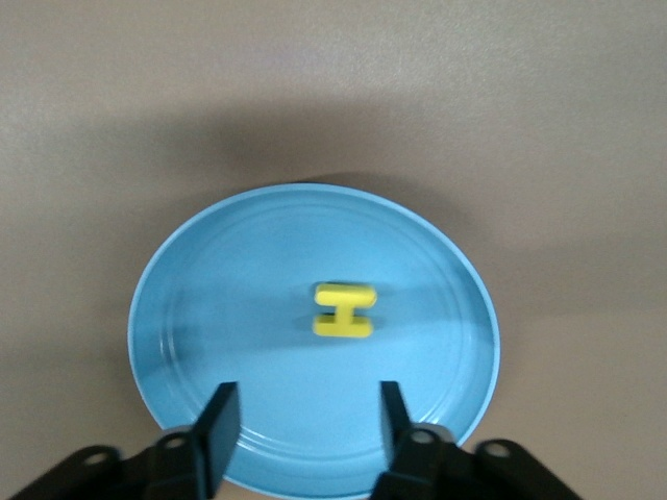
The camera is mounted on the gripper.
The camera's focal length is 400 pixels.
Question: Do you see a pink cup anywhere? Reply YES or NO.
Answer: NO

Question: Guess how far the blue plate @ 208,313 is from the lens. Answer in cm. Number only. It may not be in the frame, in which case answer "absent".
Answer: 22.9

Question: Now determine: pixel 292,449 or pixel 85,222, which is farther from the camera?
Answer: pixel 292,449

